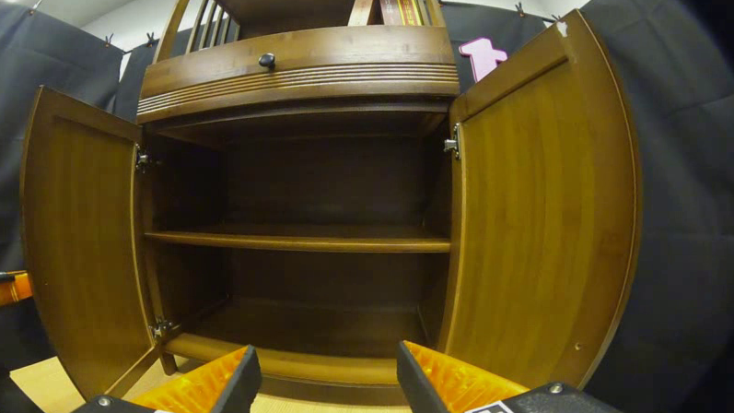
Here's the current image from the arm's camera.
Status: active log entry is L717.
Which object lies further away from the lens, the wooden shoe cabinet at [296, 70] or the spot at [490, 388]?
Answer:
The wooden shoe cabinet at [296, 70] lies farther out.
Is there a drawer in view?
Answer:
Yes, there is a drawer with a dark knob.
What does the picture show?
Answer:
A brown wooden cabinet with its two doors open and empty shelves inside, with a gripper's orange fingers in front and dark cloth hanging around it.
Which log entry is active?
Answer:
The active log entry is L717.
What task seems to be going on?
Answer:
The gripper seems to be opening or closing the cabinet doors.
